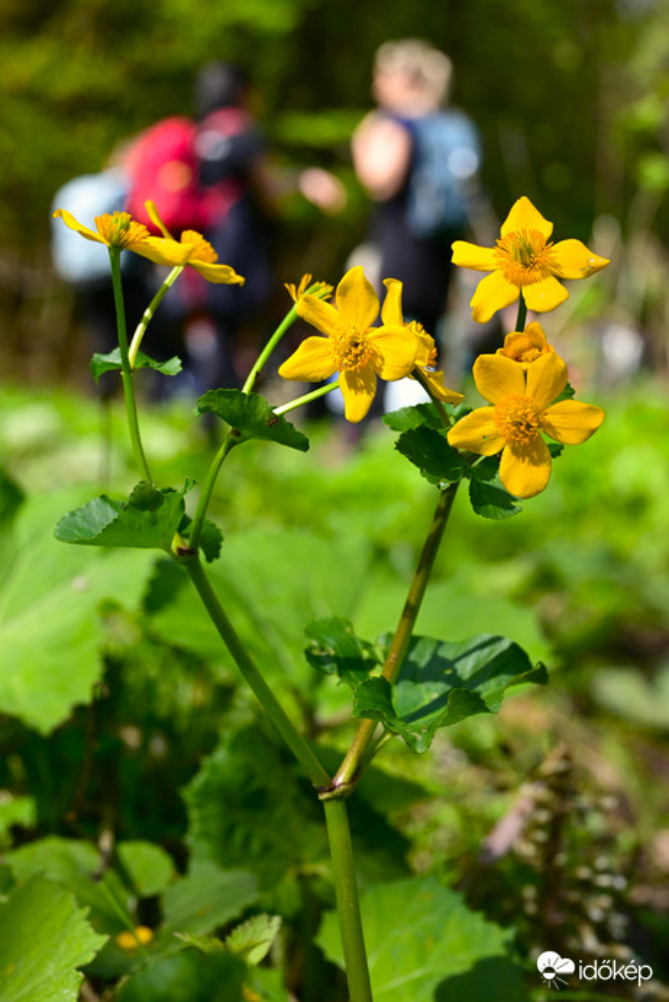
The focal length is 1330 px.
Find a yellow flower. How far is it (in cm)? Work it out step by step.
Pixel: (523, 419)
Edges: (510, 491), (542, 355)
Apparent span = √((542 − 510)² + (491 − 355)²) = 140 px
Physical span ≈ 3.7 cm
Depth = focal length × physical span ÷ apparent span = 1330 × 3.7 ÷ 140 = 35.1 cm
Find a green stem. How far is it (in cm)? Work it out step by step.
Pixel: (398, 640)
Edges: (343, 794), (453, 484)
Apparent span = √((453 − 343)² + (794 − 484)²) = 329 px
Physical span ≈ 9.3 cm
Depth = focal length × physical span ÷ apparent span = 1330 × 9.3 ÷ 329 = 37.6 cm
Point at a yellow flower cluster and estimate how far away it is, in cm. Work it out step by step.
Pixel: (523, 352)
Edges: (520, 497), (526, 199)
Apparent span = √((526 − 520)² + (497 − 199)²) = 298 px
Physical span ≈ 7.8 cm
Depth = focal length × physical span ÷ apparent span = 1330 × 7.8 ÷ 298 = 34.8 cm
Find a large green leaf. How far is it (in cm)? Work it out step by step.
Pixel: (445, 685)
Edges: (355, 716), (527, 658)
Apparent span = √((527 − 355)² + (716 − 658)²) = 182 px
Physical span ≈ 5.4 cm
Depth = focal length × physical span ÷ apparent span = 1330 × 5.4 ÷ 182 = 39.5 cm
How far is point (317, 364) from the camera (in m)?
0.357
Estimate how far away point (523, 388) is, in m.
0.347
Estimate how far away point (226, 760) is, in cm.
51.7
